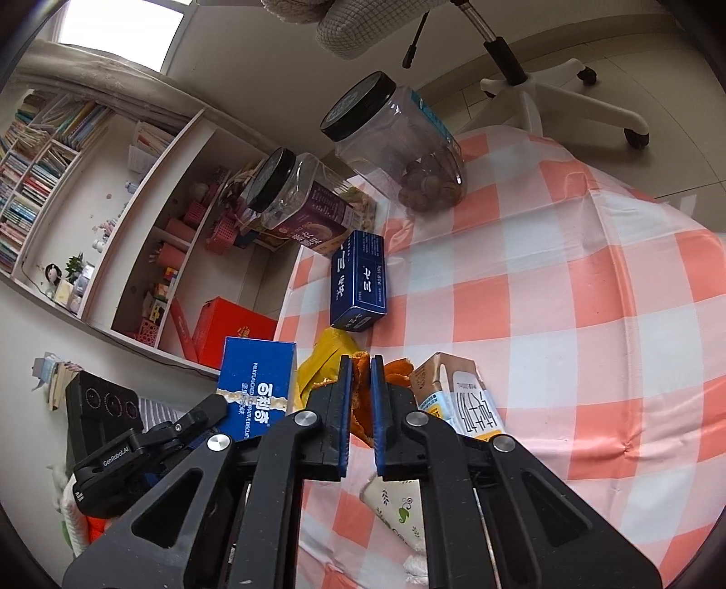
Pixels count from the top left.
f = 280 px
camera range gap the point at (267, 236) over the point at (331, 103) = 391 mm
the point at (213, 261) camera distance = 1314 mm
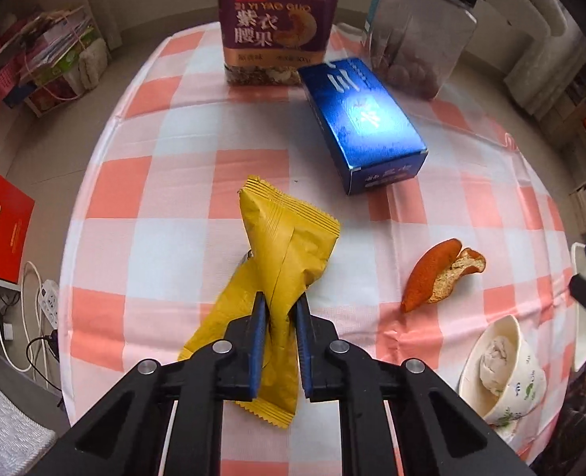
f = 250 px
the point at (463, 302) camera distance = 156 mm
